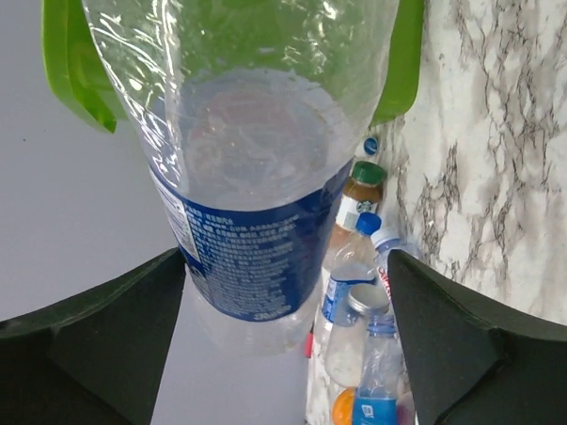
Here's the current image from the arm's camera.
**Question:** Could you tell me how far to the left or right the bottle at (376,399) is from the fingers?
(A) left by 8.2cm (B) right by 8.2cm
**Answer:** B

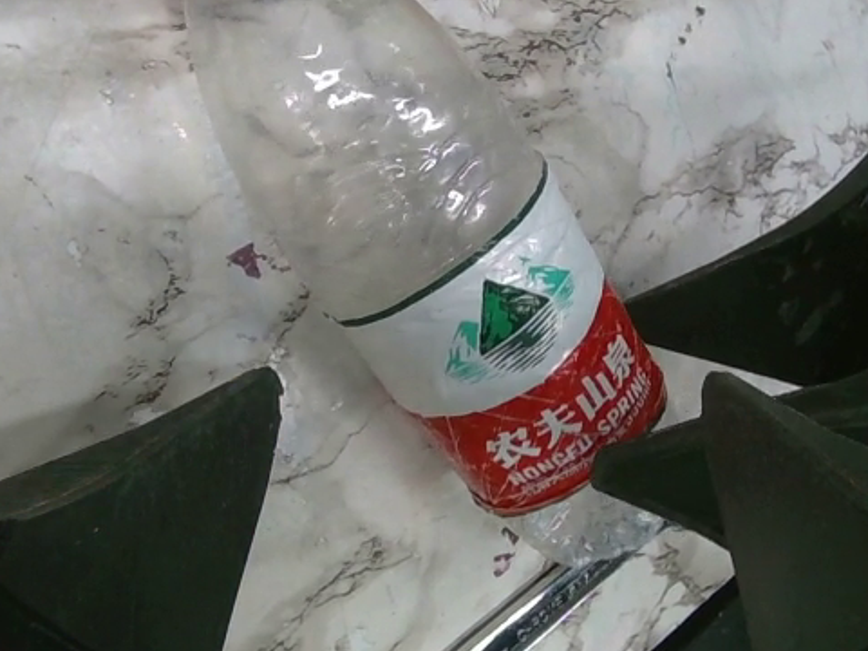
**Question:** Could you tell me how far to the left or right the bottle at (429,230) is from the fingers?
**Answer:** Left by 1.4cm.

